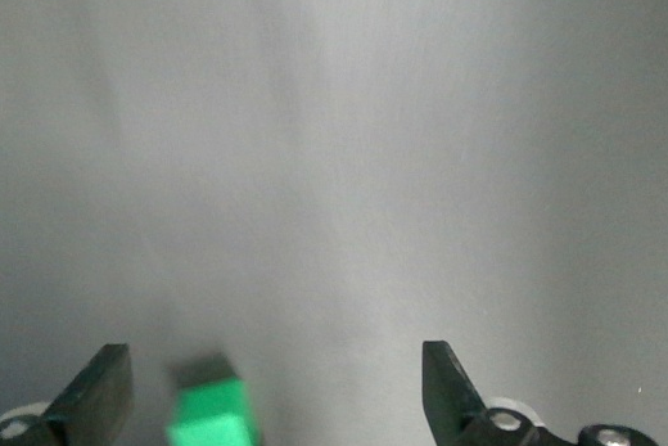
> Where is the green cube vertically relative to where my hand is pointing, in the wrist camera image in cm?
down: 7.5 centimetres
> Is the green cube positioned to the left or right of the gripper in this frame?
left
